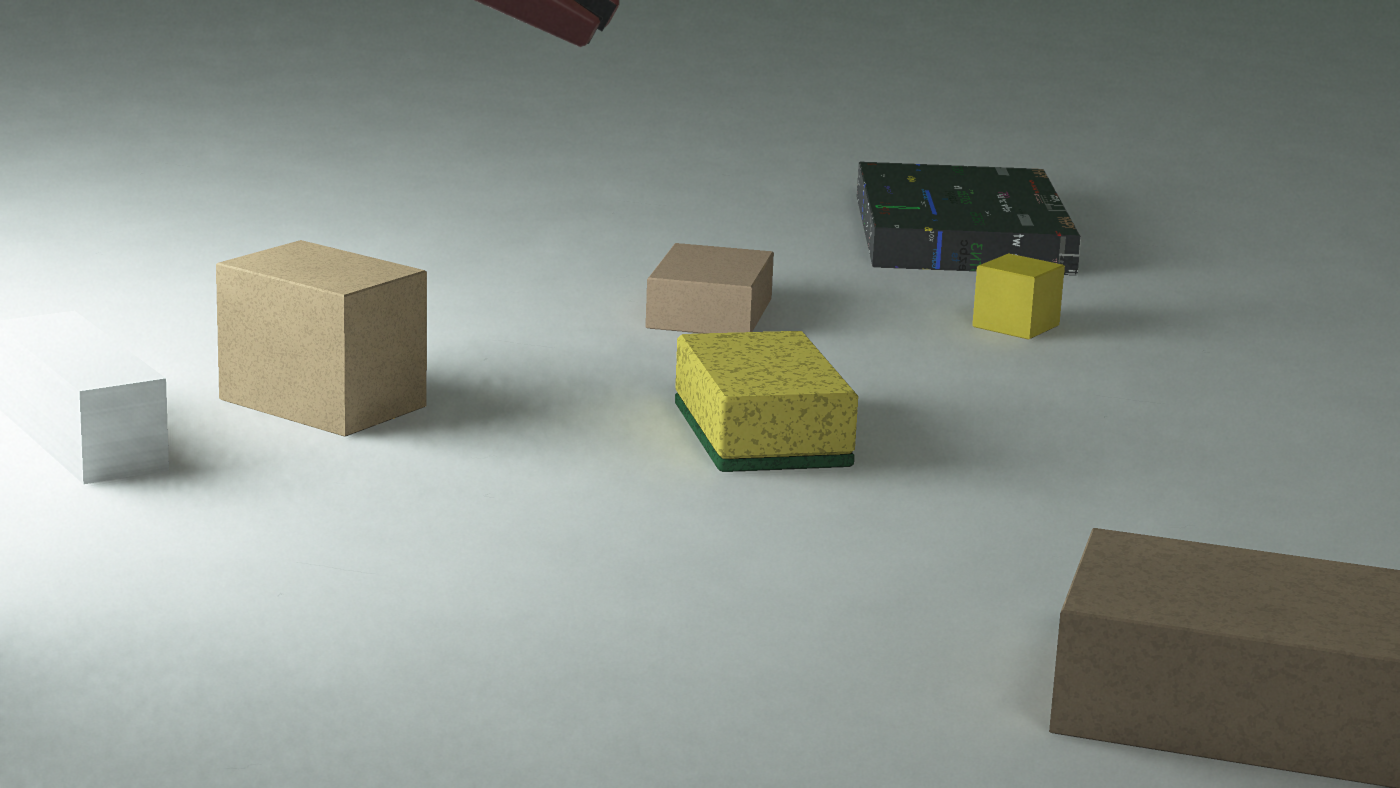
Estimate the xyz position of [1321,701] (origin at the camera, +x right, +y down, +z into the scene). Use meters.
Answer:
(0.211, 0.104, 0.832)

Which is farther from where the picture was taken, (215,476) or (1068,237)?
(1068,237)

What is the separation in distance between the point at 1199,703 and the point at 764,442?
12.01 inches

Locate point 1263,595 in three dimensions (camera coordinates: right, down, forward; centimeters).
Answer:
(20.0, 7.1, 86.8)

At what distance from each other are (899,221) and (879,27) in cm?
79.6

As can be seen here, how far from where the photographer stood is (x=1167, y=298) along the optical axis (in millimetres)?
1401

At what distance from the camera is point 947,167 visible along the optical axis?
1.584 m

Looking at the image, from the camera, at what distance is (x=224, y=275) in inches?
45.06

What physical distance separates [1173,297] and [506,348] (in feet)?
1.305

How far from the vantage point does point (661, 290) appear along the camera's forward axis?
4.252 ft

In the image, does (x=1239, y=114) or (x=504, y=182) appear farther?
(x=1239, y=114)

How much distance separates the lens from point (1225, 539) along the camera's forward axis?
1048mm

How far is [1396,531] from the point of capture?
1.065 metres

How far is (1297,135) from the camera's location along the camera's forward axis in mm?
1837

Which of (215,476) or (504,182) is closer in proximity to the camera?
(215,476)

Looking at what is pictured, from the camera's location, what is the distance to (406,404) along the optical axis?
1.157 m

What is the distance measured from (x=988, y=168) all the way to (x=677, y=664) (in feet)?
2.456
